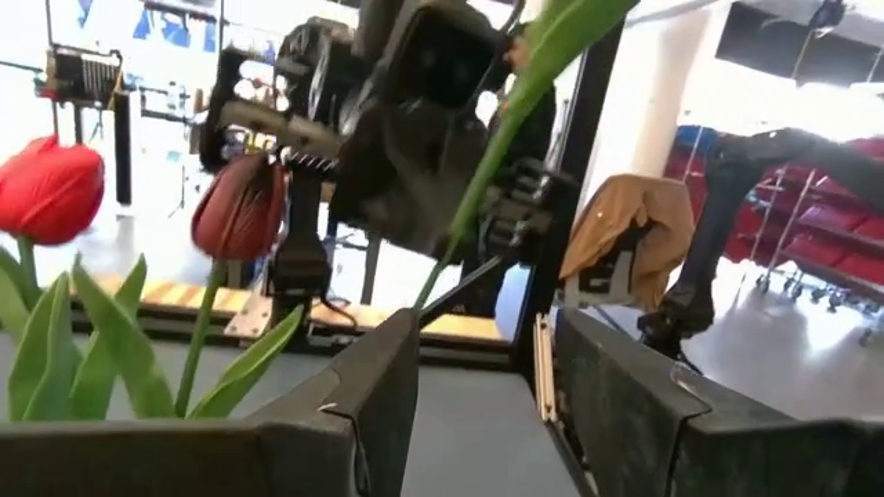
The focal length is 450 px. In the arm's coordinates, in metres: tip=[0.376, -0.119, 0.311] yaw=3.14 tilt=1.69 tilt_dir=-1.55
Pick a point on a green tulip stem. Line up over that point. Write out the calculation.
Green tulip stem: pixel (25, 246)
Going straight down, the gripper lands: below the picture
Error right in the picture ≈ -0.175 m
Error up in the picture ≈ 0.070 m
Picture right, in the arm's axes = (cos(yaw), sin(yaw)) = (cos(3.14), sin(3.14)) = (-1.000, 0.002)
Picture up, in the arm's axes = (-sin(yaw), cos(yaw)) = (-0.002, -1.000)
Move = error right * picture right + error up * picture up = -0.175 * (-1.000, 0.002) + 0.070 * (-0.002, -1.000) = (0.175, -0.070) m
Goal = tip + move = (0.376, -0.119) + (0.175, -0.070) = (0.551, -0.189) m
Length of the move = sqrt(0.175^2 + (-0.070)^2) = 0.188 m
Lined up before moving (within 0.02 m)? 0.188 >= 0.02, so no
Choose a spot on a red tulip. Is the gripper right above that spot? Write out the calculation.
Red tulip: pixel (53, 173)
Going straight down, the gripper lands: below the picture
Error right in the picture ≈ -0.174 m
Error up in the picture ≈ 0.081 m
Picture right, in the arm's axes = (cos(yaw), sin(yaw)) = (cos(3.14), sin(3.14)) = (-1.000, 0.002)
Picture up, in the arm's axes = (-sin(yaw), cos(yaw)) = (-0.002, -1.000)
Move = error right * picture right + error up * picture up = -0.174 * (-1.000, 0.002) + 0.081 * (-0.002, -1.000) = (0.174, -0.081) m
Goal = tip + move = (0.376, -0.119) + (0.174, -0.081) = (0.550, -0.200) m
Length of the move = sqrt(0.174^2 + (-0.081)^2) = 0.192 m
Lined up (within 0.02 m)? 0.192 >= 0.02, so no
